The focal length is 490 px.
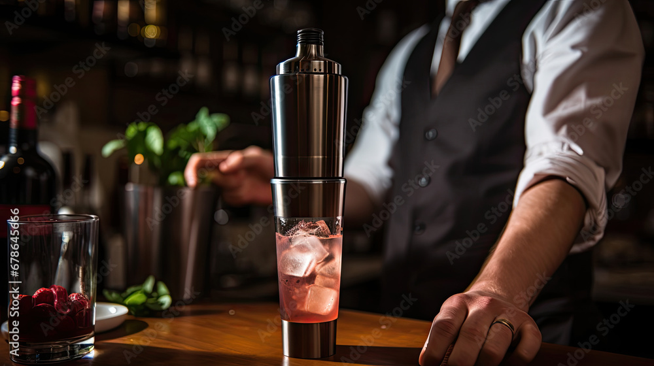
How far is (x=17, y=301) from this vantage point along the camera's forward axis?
57 centimetres

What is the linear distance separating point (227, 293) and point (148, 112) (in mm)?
1315

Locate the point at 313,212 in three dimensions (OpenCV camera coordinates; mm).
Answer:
(-16, 35, 571)

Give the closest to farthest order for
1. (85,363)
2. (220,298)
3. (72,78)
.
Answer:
(85,363), (220,298), (72,78)

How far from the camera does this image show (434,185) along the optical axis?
1.33m

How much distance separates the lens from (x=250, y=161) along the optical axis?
1.13 meters

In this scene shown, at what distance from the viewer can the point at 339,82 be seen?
23.0 inches

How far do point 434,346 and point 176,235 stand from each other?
525 millimetres

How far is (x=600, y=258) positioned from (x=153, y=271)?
262 centimetres

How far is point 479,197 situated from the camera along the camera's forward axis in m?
1.29

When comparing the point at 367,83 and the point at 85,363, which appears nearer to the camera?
the point at 85,363

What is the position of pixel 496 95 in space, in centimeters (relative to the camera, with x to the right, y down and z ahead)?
(44, -23, 128)

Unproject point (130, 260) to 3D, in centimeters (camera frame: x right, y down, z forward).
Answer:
(-35, 14, 87)

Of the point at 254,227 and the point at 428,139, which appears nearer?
the point at 428,139

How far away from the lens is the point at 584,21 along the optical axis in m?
1.05

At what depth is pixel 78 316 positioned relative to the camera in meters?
0.58

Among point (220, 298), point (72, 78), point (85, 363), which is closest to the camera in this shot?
point (85, 363)

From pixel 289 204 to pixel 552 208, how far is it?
0.52 meters

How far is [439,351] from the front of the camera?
0.53 metres

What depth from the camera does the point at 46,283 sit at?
584 mm

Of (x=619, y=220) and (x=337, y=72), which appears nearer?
(x=337, y=72)

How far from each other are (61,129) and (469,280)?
1.64 m

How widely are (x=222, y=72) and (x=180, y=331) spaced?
238cm
